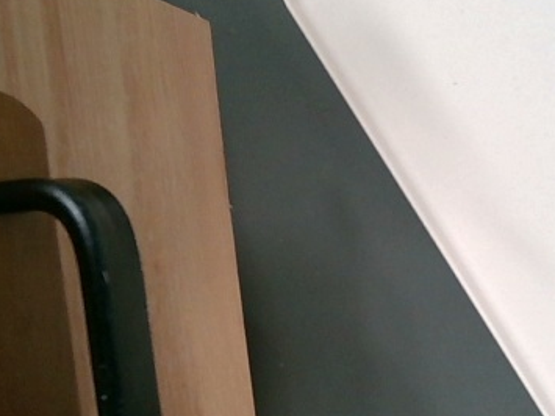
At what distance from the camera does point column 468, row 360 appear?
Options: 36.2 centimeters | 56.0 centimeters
36.2 centimeters
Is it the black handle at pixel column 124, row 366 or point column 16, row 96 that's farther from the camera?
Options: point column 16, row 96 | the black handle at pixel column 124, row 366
point column 16, row 96
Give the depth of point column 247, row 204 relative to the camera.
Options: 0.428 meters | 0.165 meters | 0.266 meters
0.428 meters
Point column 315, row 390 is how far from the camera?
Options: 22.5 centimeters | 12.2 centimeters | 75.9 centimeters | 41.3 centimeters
41.3 centimeters
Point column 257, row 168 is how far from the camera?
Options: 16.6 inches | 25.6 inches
16.6 inches
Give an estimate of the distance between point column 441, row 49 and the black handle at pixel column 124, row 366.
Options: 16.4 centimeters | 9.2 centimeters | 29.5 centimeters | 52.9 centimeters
29.5 centimeters
